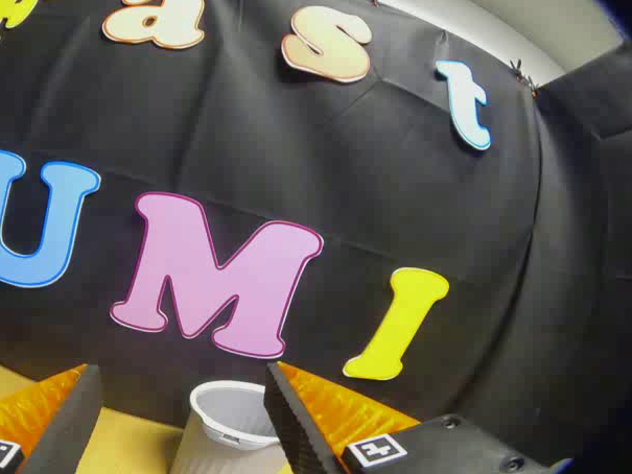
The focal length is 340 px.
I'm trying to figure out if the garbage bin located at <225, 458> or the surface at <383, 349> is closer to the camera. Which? The garbage bin located at <225, 458> is nearer.
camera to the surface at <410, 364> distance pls I'd estimate 76.6 centimetres.
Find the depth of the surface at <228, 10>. Around 53.3 centimetres.
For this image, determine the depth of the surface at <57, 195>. I'd say 48.2 centimetres.
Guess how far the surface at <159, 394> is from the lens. Roughly 61.5 centimetres.
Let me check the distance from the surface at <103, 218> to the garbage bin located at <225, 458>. I'd say 51.9 centimetres.
